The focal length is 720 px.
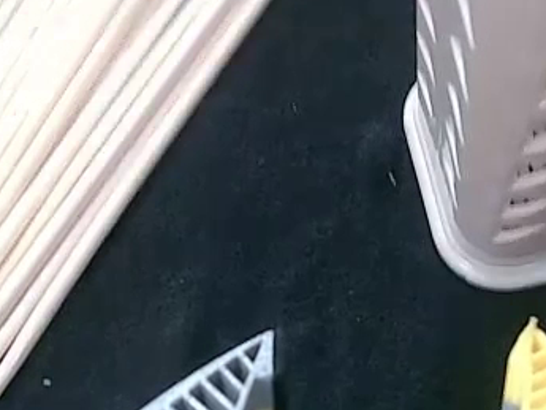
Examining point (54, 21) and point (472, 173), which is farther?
point (54, 21)

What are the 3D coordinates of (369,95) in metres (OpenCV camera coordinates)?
(0.030, -0.034, 0.223)

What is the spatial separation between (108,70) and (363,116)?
0.280ft

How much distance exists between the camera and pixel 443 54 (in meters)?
0.144

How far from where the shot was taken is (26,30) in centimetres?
25.3

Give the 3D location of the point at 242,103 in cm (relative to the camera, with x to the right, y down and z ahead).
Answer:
(-0.9, -3.2, 22.9)

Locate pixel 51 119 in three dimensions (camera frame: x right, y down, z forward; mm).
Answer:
(-71, -27, 237)

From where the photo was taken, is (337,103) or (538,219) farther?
(337,103)

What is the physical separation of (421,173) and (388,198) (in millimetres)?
12

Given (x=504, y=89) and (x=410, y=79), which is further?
(x=410, y=79)

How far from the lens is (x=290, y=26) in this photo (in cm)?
23.8

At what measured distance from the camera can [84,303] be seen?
212 mm

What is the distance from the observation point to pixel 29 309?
0.702 ft

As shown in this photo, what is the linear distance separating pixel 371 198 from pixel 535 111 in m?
0.093

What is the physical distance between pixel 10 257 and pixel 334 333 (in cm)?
10.1

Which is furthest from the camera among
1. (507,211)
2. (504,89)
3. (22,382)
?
(22,382)

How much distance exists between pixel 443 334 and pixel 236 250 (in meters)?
0.064

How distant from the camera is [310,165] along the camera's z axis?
0.217m

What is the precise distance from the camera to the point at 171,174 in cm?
22.3

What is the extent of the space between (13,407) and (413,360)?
0.367 ft

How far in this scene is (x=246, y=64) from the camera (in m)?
0.235

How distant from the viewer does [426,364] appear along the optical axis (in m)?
0.187

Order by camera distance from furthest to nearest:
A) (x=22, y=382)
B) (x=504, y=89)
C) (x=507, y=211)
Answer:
(x=22, y=382) → (x=507, y=211) → (x=504, y=89)
